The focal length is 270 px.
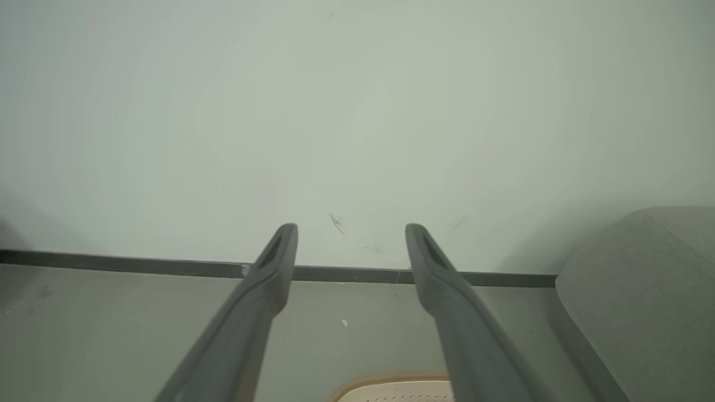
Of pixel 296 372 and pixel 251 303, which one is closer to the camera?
pixel 251 303

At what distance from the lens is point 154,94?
1.331 ft

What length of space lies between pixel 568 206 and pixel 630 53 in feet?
0.947

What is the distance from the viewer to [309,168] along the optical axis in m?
0.483

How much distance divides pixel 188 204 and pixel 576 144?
2.343 ft

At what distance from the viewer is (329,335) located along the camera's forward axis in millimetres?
521

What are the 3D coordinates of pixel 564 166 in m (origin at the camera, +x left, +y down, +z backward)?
(-0.376, -0.047, -0.490)

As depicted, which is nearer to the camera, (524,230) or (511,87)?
(511,87)

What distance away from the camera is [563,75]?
40.0 cm

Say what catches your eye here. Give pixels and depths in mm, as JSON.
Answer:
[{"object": "seat", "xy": [648, 291], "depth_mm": 361}]

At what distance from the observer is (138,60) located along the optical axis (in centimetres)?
37.9

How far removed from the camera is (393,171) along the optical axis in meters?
0.488

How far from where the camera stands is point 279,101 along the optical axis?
0.418m

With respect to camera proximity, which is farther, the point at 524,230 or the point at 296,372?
the point at 524,230

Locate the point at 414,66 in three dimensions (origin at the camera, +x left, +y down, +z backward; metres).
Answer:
(-0.082, -0.182, -0.395)

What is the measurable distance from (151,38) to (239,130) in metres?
0.167

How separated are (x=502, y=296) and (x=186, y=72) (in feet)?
2.507

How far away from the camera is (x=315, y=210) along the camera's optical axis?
53.3 centimetres
